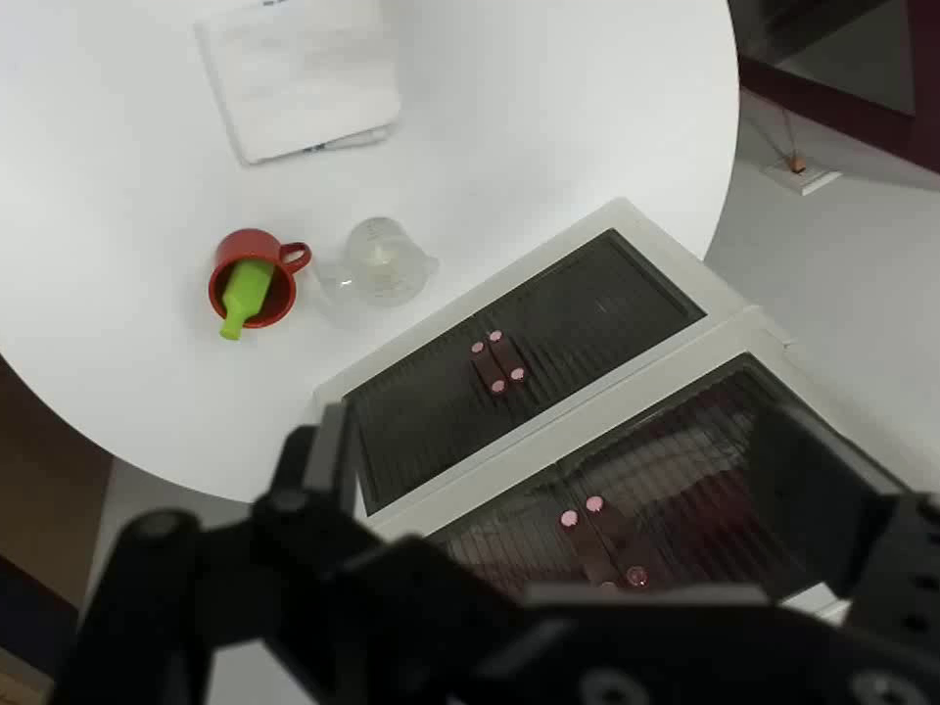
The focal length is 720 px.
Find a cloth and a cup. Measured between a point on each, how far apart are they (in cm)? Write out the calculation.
Cloth: pixel (302, 77), depth ≈ 73.1 cm
Cup: pixel (384, 261), depth ≈ 83.6 cm
Gap across the image ≈ 19.1 cm
Depth gap = 83.6 − 73.1 = 10.5 cm
Distance = √(gap across the image² + depth gap²) = √(19.1² + 10.5²) = 21.8 cm
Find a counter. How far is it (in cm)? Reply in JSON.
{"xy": [82, 146], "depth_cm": 73.1}
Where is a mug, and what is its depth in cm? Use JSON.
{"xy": [247, 242], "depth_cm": 79.8}
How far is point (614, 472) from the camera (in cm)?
63.9
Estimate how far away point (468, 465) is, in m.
0.73
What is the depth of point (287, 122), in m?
0.75
